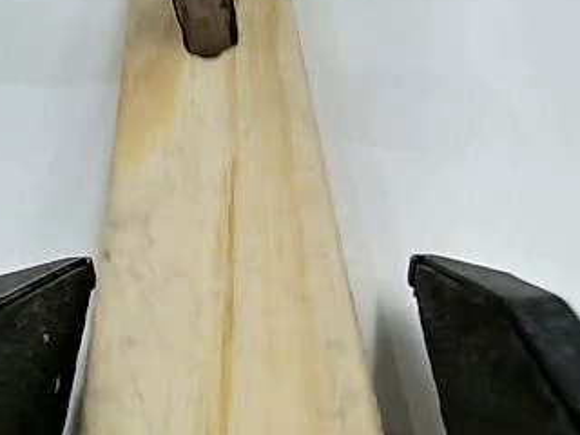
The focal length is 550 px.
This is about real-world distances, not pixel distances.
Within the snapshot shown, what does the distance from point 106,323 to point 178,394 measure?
0.018 m

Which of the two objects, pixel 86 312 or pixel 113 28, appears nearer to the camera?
pixel 86 312

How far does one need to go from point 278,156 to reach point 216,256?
0.97 inches

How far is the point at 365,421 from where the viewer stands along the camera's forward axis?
7.6 centimetres

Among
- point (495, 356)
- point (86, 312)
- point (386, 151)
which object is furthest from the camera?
point (386, 151)

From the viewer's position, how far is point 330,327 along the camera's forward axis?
0.084m

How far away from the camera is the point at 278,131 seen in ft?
0.355

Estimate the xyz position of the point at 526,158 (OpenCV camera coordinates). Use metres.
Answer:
(0.053, -0.013, 0.127)

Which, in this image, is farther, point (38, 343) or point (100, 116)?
point (100, 116)

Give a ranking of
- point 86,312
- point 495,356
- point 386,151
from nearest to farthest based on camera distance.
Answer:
point 495,356
point 86,312
point 386,151

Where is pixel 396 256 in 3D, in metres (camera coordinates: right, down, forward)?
(0.021, 0.008, 0.112)

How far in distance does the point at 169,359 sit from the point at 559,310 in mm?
53

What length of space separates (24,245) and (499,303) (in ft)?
0.296

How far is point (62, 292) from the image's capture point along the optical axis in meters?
0.086

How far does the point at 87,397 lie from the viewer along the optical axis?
0.079 meters

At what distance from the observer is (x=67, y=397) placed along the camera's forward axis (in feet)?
0.286

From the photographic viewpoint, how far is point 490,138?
5.15 inches

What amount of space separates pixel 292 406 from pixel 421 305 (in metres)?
0.032

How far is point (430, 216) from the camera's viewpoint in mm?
117

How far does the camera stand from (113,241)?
3.66 inches

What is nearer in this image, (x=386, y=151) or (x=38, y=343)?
(x=38, y=343)

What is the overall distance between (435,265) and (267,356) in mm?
33

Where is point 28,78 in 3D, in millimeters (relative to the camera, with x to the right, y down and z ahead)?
(-68, -36, 140)
